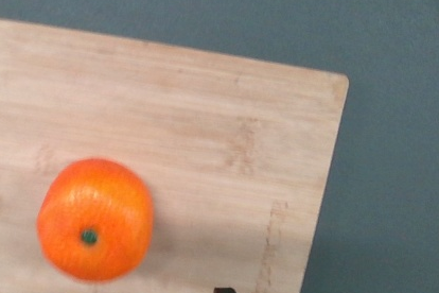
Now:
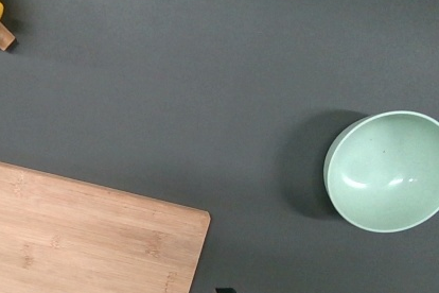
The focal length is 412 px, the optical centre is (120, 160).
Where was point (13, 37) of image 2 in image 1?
out of view
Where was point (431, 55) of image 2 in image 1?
out of view
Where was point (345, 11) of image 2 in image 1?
out of view
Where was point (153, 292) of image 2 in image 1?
[243, 248]
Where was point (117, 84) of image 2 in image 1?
out of view
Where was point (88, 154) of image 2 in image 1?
out of view
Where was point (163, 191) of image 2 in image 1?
[250, 41]
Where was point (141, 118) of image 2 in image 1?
out of view
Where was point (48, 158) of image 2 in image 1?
out of view
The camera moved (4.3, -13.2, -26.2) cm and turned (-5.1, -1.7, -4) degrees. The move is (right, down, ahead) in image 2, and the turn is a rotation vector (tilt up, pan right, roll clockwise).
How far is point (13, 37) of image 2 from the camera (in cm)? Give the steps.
Match in image 1: out of view, so can't triangulate
Depth by eye ≈ 47.5 cm
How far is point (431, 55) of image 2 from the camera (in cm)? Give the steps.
Match in image 1: out of view, so can't triangulate
Depth by eye ≈ 45.9 cm
